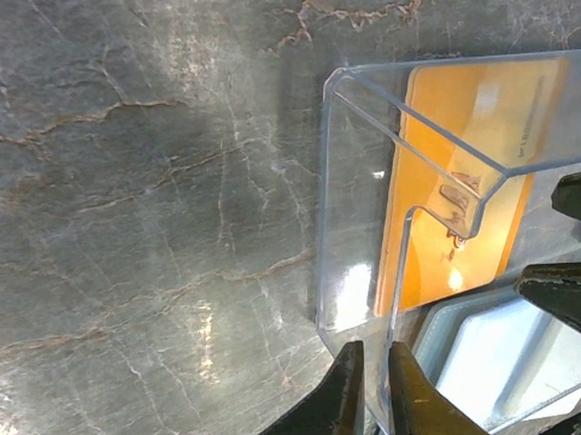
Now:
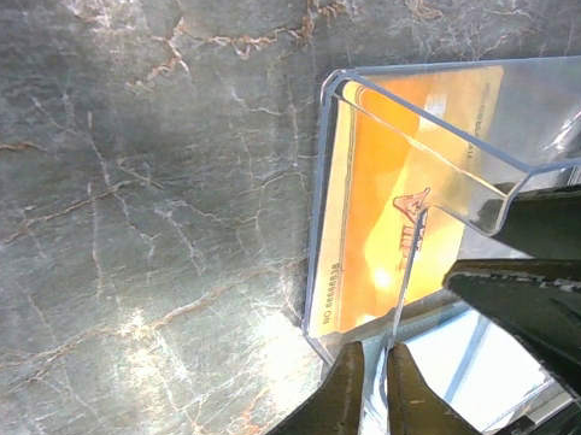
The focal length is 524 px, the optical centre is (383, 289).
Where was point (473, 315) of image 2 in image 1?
hidden
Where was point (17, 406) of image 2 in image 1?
[145, 337]
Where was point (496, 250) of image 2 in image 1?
[571, 230]
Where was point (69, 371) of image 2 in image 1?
[188, 310]
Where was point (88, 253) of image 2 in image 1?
[215, 202]
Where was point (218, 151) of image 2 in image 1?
[329, 115]
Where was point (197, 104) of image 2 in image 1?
[315, 71]
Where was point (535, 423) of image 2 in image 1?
out of view
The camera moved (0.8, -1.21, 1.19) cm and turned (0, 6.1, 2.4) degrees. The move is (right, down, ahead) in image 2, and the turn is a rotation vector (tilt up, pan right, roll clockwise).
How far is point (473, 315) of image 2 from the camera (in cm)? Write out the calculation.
In image 1: hidden, so can't triangulate
Estimated depth ≈ 24.5 cm
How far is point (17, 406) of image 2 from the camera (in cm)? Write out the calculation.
In image 1: (145, 337)
Lens distortion: small
With the camera's turn undone = (145, 337) rotated by (0, -6.1, -2.4) degrees = (76, 351)
Parallax in x = 76 − 17 = 59 px
Pixels from centre = 76 − 383 = -307 px
Depth = (focal length × move right − pixels from centre × move ahead) / parallax = (524 × 0.8 − (-307) × 1.19) / 59 = (419.2 − (-365.33)) / 59 = 784.53 / 59 = 13.3 cm
